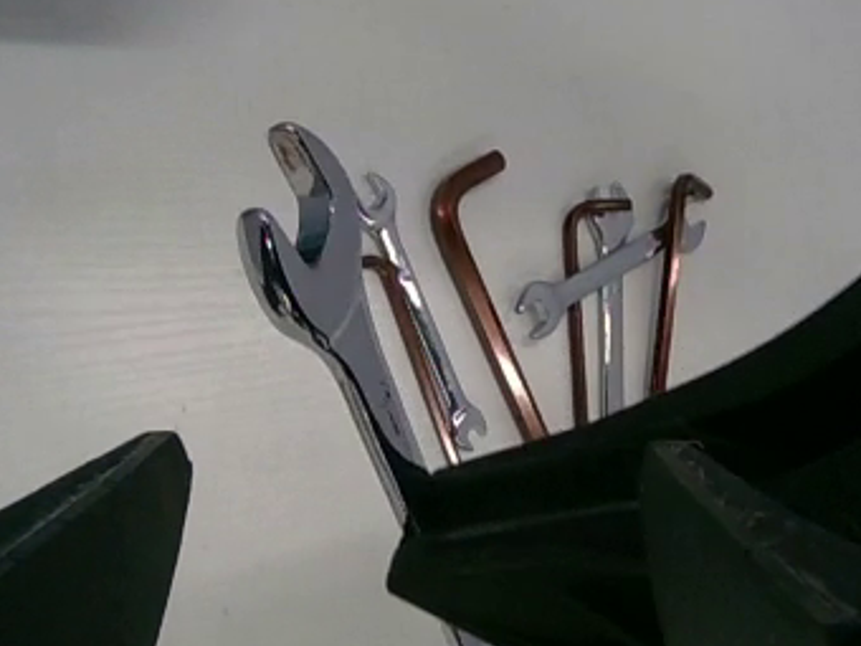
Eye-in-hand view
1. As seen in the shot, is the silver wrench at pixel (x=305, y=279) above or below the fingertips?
Above.
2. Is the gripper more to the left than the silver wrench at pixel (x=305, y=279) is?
No.
